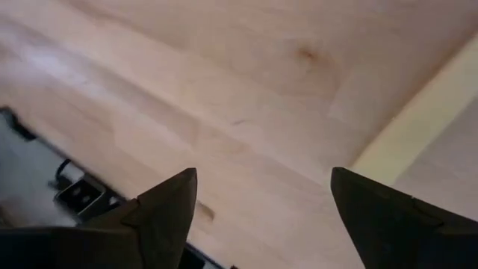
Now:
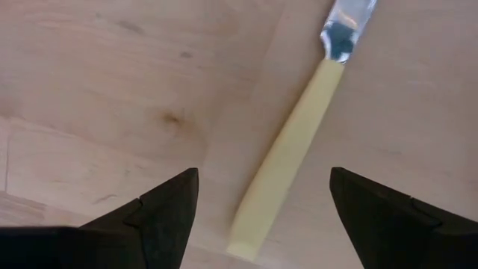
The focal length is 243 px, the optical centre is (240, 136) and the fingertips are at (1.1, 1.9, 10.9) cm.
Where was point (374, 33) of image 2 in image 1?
out of view
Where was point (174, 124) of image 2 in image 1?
[308, 59]
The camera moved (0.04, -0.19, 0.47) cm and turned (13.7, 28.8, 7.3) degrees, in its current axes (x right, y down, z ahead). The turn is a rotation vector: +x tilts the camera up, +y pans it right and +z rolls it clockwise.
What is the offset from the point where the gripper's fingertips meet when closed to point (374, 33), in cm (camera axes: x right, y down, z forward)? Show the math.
Match in image 1: out of view, so can't triangulate
Depth ~ 11.4 cm
Right of the camera = (x - centre x) * depth / focal length = (374 - 240) * 11.4 / 243 = 6.3 cm
Down from the camera = (y - centre y) * depth / focal length = (33 - 136) * 11.4 / 243 = -4.8 cm
Offset = (right, down, depth) - fingertips = (6.3, -4.8, 11.4) - (1.1, 1.9, 10.9) = (5.2, -6.7, 0.5) cm
If I closed now, would that point be between the fingertips? no
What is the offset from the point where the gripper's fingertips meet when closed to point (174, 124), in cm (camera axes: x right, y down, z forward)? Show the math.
Match in image 1: (308, 59)
Lens distortion: small
Corrected for the turn = (308, 59) rotated by (-13.7, -28.8, -7.3) degrees = (176, 121)
Disparity in y = 121 - 124 = -3 px, too small to triangulate
Depth ~ 12.6 cm
Right of the camera = (x - centre x) * depth / focal length = (174 - 240) * 12.6 / 243 = -3.4 cm
Down from the camera = (y - centre y) * depth / focal length = (124 - 136) * 12.6 / 243 = -0.6 cm
Offset = (right, down, depth) - fingertips = (-3.4, -0.6, 12.6) - (1.1, 1.9, 10.9) = (-4.5, -2.5, 1.7) cm
If I closed now, would that point be between the fingertips? no
